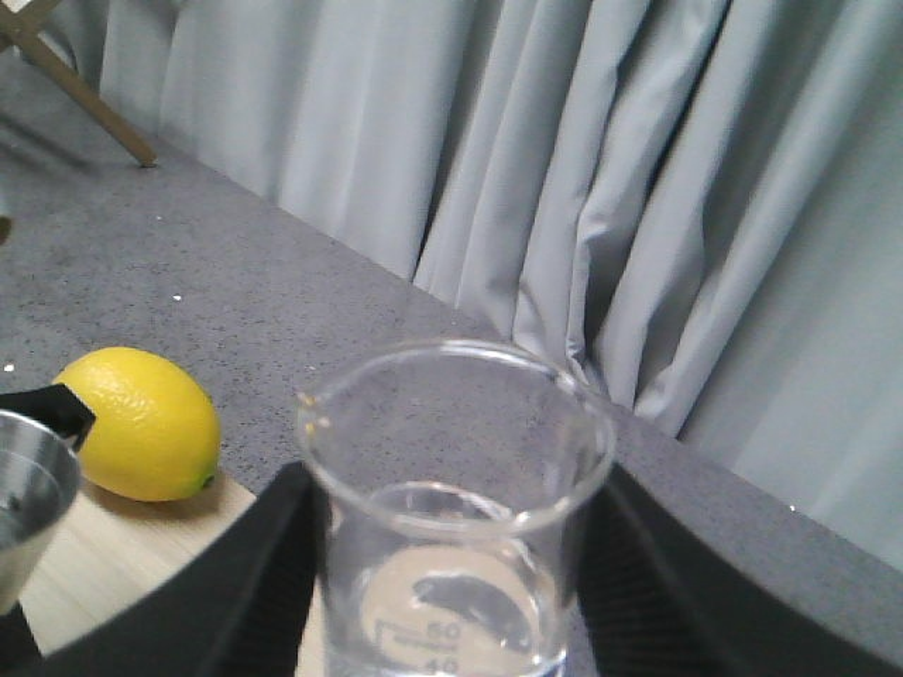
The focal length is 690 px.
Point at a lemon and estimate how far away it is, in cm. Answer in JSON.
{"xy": [151, 444], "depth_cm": 30.8}
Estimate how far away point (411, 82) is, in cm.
62.4
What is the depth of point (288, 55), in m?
0.711
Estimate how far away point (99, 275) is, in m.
0.537
